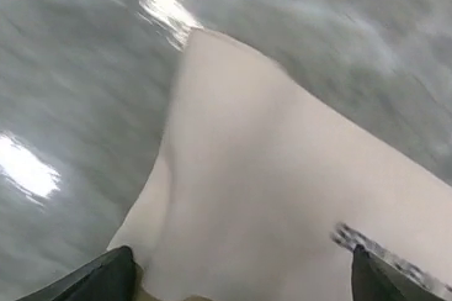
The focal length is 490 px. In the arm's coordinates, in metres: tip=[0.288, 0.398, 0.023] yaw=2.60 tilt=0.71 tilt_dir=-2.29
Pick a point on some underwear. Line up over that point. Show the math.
Underwear: at (260, 180)
Where the gripper would land: (237, 253)
Offset right in the image ≈ 0.008 m
Offset up in the image ≈ 0.024 m
Image right, in the arm's axes = (cos(yaw), sin(yaw)) = (cos(2.60), sin(2.60)) = (-0.857, 0.516)
Image up, in the arm's axes = (-sin(yaw), cos(yaw)) = (-0.516, -0.857)
Move = offset right · image right + offset up · image up = 0.008 · (-0.857, 0.516) + 0.024 · (-0.516, -0.857) = (-0.019, -0.016) m
Target = tip + move = (0.288, 0.398) + (-0.019, -0.016) = (0.269, 0.382) m
Length of the move = √((-0.019)² + (-0.016)²) = 0.025 m
Lined up before moving (within 0.02 m)? 0.025 ≥ 0.02, so no
